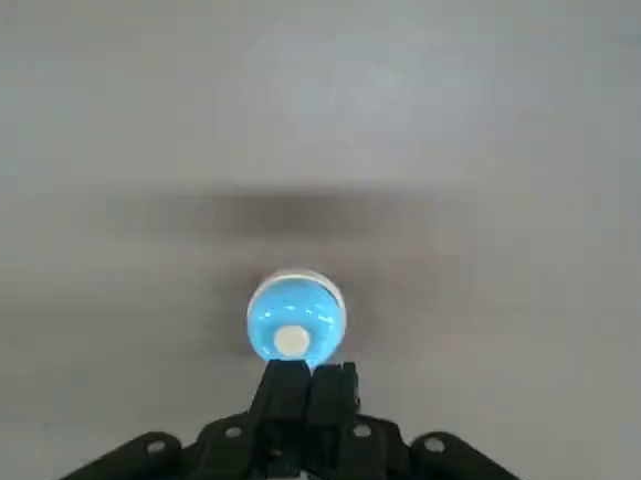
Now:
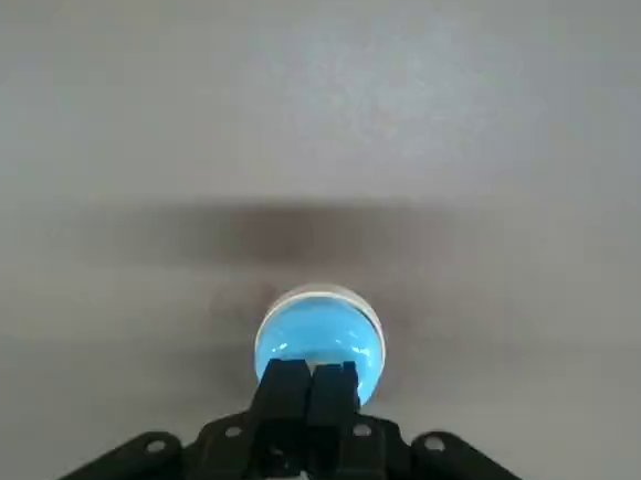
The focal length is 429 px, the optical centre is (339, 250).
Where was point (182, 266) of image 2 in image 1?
[193, 256]
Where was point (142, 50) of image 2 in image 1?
[162, 94]
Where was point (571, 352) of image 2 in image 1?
[489, 322]
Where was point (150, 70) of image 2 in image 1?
[169, 109]
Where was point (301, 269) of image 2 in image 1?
[283, 259]
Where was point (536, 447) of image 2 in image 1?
[464, 394]
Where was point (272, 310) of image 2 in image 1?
[261, 287]
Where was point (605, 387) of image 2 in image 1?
[515, 348]
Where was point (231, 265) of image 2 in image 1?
[230, 255]
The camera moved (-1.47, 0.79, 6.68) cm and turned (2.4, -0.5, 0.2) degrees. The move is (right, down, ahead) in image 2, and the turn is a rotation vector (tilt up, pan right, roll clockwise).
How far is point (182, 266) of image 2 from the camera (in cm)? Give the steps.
Match in image 1: (193, 256)
Lens distortion: small
With the camera's turn undone = (193, 256) rotated by (-2.4, 0.5, -0.2) degrees = (197, 274)
Disparity in x = 197 - 182 = 15 px
Pixels from centre = 197 - 339 = -142 px
Depth = (focal length * move right - pixels from centre * move ahead) / disparity = (429 * (-1.47) - (-142) * 6.68) / 15 = (-630.63 - (-948.56)) / 15 = 317.93 / 15 = 21.2 cm
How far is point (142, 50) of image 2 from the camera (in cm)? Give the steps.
Match in image 1: (162, 94)
Lens distortion: small
With the camera's turn undone = (162, 94) rotated by (-2.4, 0.5, -0.2) degrees = (168, 115)
Disparity in y = 115 - 50 = 65 px
Pixels from centre = 115 - 250 = -135 px
Depth = (focal length * move down - pixels from centre * move ahead) / disparity = (429 * 0.79 - (-135) * 6.68) / 65 = (338.91 - (-901.8)) / 65 = 1240.71 / 65 = 19.1 cm
